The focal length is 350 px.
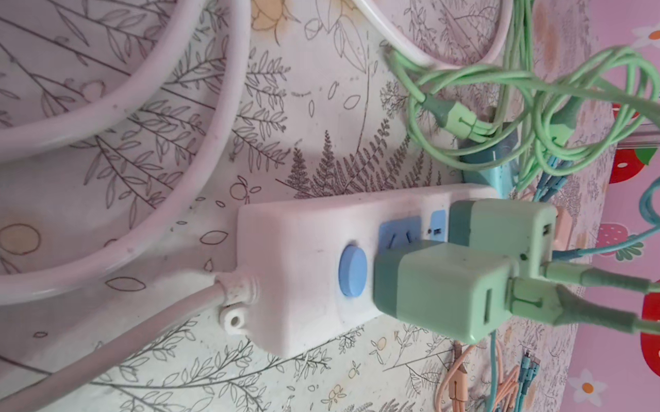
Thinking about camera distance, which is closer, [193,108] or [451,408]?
[193,108]

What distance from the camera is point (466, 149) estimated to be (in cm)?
21.0

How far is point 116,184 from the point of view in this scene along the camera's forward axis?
0.103m

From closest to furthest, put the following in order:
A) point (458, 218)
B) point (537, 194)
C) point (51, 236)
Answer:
point (51, 236), point (458, 218), point (537, 194)

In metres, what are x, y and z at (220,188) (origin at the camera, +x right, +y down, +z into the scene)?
(-0.039, -0.005, 0.126)

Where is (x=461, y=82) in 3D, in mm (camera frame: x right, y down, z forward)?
(69, -60, 187)

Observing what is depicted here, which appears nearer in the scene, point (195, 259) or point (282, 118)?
point (195, 259)

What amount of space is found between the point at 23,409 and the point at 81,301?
0.029m

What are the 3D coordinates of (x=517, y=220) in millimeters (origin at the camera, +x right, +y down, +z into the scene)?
(87, 7, 159)

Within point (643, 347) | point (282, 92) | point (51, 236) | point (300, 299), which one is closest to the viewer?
point (51, 236)

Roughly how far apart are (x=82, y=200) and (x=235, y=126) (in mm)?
52

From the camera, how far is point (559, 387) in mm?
577

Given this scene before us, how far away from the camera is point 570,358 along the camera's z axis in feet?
2.006

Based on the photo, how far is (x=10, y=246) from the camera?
88mm

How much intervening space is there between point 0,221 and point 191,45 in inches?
2.77

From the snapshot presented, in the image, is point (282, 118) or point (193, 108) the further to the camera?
point (282, 118)

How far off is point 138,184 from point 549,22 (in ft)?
1.250

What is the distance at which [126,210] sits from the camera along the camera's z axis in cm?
10.6

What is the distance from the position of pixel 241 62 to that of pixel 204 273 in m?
0.070

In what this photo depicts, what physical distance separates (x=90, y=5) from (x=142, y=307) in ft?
0.267

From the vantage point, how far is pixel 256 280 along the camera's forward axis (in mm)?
118

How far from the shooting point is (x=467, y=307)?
116 mm

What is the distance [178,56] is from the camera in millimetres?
110
